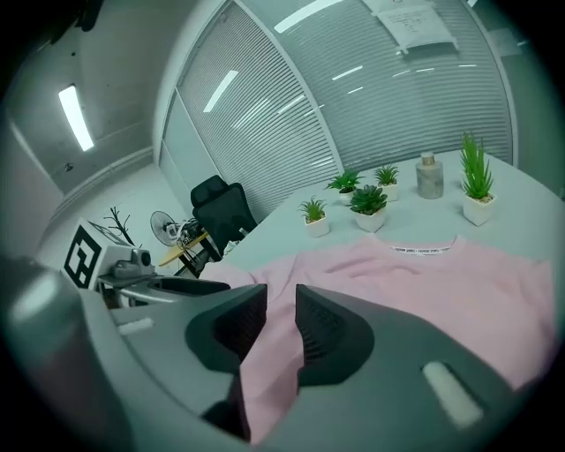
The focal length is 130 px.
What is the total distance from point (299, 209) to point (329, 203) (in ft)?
0.430

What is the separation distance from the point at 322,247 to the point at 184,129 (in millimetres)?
1917

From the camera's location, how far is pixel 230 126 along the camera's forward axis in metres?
0.890

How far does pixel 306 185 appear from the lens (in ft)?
2.897

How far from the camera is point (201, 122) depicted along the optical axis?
3.280 ft

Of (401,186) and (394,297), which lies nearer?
(394,297)

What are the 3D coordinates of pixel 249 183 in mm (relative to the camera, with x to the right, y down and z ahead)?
(-297, -340, 1150)

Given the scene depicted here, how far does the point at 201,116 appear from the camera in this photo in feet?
3.146

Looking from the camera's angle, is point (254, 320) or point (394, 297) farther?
point (394, 297)

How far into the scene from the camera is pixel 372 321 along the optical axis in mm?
48

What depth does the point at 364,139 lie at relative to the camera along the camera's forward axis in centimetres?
55.6

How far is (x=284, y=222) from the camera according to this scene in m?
0.503

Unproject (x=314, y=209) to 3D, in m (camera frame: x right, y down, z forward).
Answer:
(0.076, -0.027, 0.310)

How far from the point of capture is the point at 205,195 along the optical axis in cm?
105.5

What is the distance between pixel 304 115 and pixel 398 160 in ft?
1.830

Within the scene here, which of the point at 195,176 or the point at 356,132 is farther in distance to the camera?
the point at 195,176

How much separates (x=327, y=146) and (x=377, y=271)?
715mm
